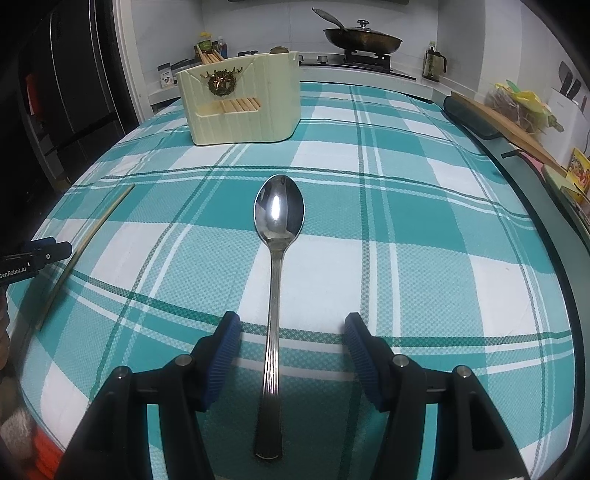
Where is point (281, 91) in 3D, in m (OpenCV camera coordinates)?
(-0.013, -0.203, 0.227)

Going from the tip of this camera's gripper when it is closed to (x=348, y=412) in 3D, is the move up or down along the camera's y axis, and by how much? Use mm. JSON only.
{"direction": "down", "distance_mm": 48}

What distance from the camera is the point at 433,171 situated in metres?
0.231

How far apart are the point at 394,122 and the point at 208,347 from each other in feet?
1.444

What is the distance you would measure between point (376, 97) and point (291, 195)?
19.80 inches

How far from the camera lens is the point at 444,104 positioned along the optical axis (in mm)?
395

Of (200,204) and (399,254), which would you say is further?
(200,204)

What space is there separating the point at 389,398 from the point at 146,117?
1027mm

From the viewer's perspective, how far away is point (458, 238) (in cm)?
16.5

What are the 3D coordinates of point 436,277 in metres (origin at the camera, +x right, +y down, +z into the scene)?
(0.109, 0.016, 0.144)

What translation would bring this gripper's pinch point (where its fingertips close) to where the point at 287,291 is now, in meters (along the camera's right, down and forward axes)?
(-0.003, -0.013, 0.017)

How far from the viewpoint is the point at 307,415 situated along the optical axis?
0.099 metres

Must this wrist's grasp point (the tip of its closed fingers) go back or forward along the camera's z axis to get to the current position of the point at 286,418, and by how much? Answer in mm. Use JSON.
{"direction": "back", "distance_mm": 31}

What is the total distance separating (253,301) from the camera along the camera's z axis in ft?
0.468

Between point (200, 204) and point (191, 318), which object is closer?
point (191, 318)

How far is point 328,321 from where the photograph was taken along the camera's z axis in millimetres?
132

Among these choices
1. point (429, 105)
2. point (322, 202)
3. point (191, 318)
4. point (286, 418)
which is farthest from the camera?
point (429, 105)

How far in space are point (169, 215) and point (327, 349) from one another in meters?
0.189

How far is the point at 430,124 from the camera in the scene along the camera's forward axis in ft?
1.132

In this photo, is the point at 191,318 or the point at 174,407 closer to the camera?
the point at 174,407

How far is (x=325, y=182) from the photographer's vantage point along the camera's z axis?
21.7 cm

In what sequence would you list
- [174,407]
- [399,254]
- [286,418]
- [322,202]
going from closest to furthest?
[174,407], [286,418], [399,254], [322,202]

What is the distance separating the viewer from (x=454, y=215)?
183mm

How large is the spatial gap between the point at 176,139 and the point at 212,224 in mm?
267

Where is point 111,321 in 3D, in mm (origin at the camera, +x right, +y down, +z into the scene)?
(-141, 52, 131)

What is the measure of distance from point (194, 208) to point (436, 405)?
9.86 inches

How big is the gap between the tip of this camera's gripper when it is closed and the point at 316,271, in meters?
0.040
